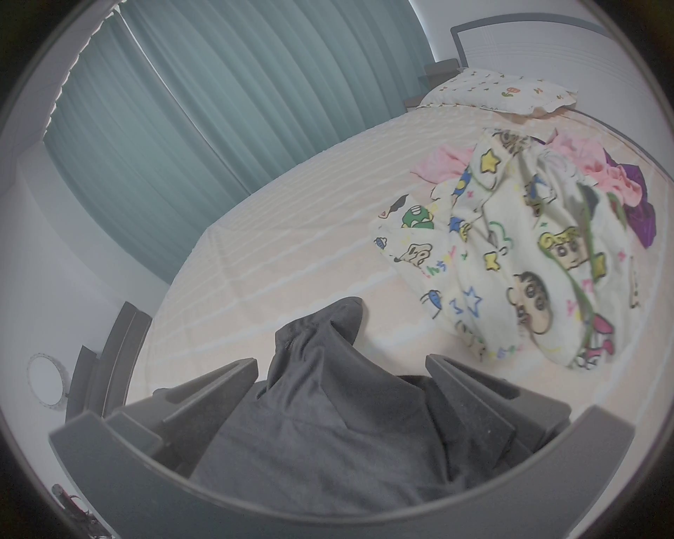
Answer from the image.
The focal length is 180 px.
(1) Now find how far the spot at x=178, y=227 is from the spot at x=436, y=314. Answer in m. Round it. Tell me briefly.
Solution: Approximately 2.03 metres.
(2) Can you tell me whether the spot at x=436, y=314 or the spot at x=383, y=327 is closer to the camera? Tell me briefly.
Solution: The spot at x=436, y=314 is closer.
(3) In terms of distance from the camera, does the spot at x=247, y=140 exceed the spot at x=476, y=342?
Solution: yes
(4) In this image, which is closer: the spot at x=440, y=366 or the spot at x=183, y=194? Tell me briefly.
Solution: The spot at x=440, y=366 is in front.
